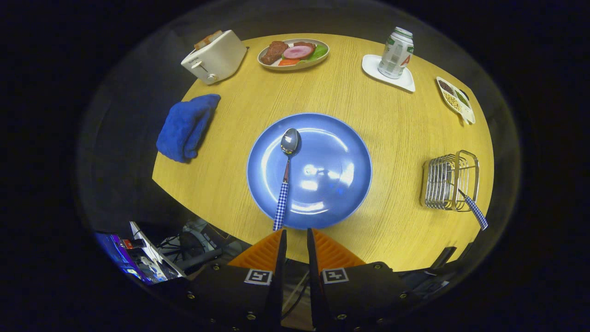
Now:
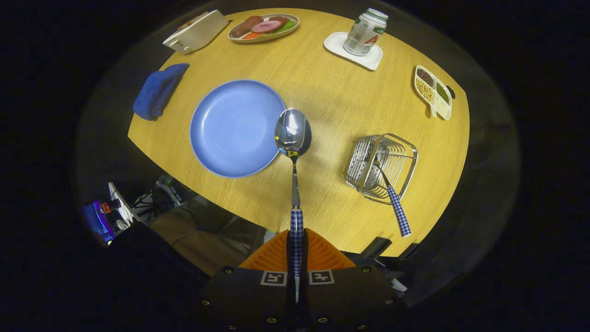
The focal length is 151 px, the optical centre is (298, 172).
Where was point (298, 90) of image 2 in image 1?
[363, 121]
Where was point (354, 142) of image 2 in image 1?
[423, 166]
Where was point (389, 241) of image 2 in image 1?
[454, 248]
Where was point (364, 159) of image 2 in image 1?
[435, 181]
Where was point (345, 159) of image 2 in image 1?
[419, 184]
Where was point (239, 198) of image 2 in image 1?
hidden
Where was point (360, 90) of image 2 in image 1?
[411, 114]
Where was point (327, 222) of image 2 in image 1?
[407, 247]
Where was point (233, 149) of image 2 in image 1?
[308, 192]
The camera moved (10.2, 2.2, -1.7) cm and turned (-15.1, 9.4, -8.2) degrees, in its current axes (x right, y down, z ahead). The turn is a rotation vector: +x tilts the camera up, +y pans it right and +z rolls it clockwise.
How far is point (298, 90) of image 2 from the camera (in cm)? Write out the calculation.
Same point in image 1: (363, 121)
Lens distortion: too large to triangulate
Estimated depth: about 25.8 cm
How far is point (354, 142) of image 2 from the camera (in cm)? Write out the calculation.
Same point in image 1: (423, 166)
Lens distortion: too large to triangulate
Estimated depth: about 27.1 cm
